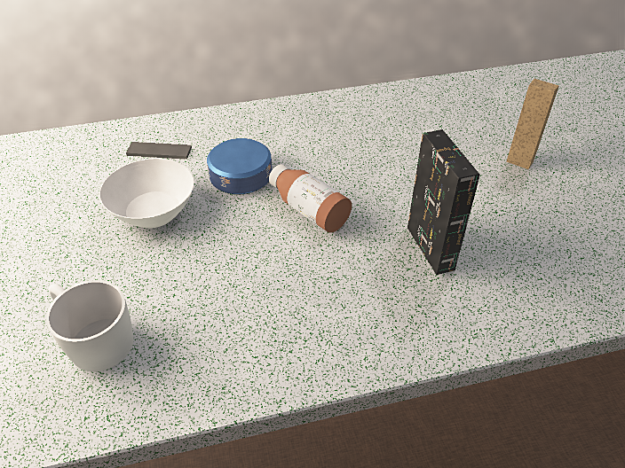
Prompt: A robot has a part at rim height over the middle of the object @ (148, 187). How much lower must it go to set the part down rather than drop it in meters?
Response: 0.04 m.

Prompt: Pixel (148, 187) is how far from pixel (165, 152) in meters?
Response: 0.08 m.

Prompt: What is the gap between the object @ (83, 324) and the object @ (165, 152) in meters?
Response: 0.27 m.

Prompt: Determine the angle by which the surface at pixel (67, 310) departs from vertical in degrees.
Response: 3°.

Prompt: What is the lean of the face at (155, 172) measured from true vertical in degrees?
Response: 32°.

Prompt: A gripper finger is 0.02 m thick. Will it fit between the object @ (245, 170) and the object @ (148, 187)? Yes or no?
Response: Yes.

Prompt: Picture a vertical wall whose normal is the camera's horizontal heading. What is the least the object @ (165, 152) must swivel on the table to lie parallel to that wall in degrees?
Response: 6°.

